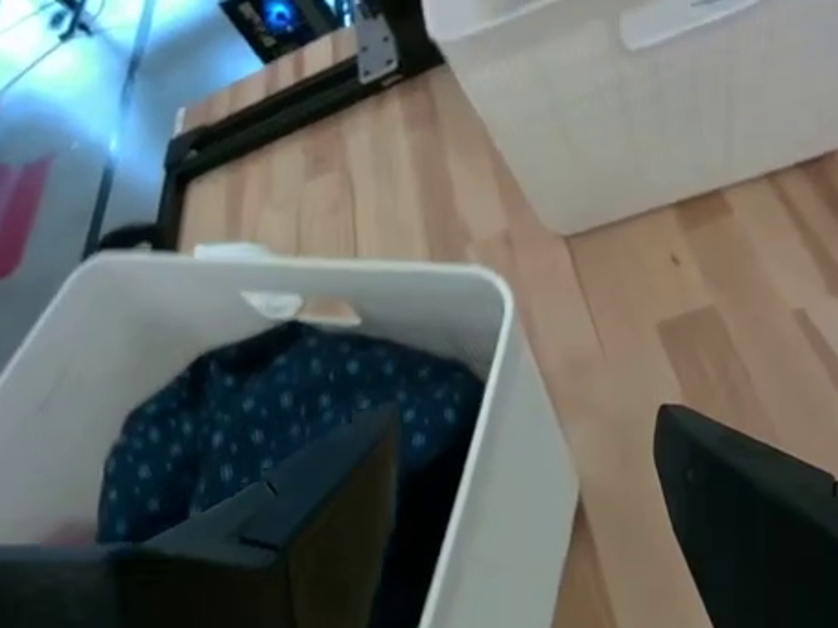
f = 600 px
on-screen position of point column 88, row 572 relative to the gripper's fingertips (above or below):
below
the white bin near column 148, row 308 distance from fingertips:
13.0 inches
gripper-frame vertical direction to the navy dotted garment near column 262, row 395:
down
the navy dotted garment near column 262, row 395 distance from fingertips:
6.9 inches
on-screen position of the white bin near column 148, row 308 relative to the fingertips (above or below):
above
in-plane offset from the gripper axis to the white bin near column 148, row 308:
8.3 inches left, 2.1 inches down
